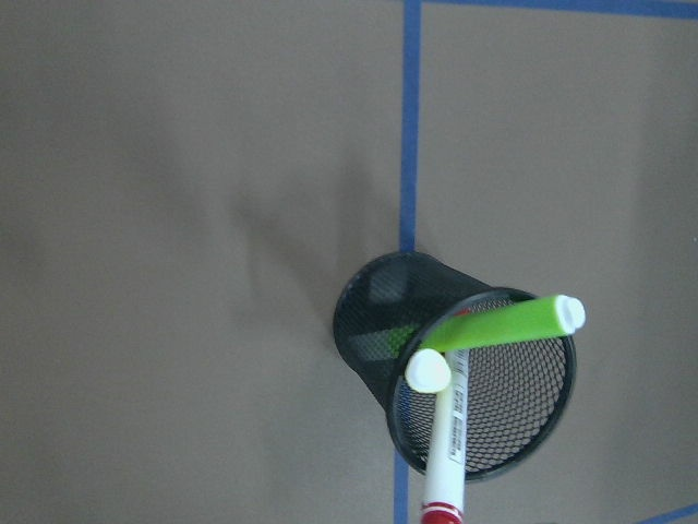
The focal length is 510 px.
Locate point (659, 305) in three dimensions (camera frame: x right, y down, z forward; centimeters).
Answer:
(22.5, 3.0, 36.7)

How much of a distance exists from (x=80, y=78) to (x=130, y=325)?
12.0 centimetres

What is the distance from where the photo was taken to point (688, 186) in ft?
1.150

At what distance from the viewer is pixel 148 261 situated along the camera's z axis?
25.3 cm

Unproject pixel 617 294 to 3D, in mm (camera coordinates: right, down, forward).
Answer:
(187, 21, 353)

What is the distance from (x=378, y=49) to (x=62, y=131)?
0.520 ft

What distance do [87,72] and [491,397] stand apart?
0.822 feet

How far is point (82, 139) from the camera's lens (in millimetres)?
233

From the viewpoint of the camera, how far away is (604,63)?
1.010ft

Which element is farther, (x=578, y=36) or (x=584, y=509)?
(x=584, y=509)

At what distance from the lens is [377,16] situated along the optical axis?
0.855ft

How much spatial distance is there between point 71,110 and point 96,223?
52mm

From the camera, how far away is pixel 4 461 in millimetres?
254

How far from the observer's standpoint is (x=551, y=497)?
0.377 meters

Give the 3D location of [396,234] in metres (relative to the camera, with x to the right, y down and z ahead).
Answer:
(0.027, -0.017, 0.291)

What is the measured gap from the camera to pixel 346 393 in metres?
0.305

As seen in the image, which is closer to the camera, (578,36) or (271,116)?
(271,116)

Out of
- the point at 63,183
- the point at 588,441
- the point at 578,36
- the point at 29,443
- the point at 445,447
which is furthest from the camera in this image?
the point at 588,441

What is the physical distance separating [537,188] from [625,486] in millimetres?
260

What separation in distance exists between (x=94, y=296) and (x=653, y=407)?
0.398 m

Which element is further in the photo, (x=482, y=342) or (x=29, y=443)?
(x=29, y=443)

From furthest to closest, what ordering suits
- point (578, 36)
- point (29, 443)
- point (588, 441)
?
point (588, 441) > point (578, 36) > point (29, 443)

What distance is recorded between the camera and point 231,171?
256mm
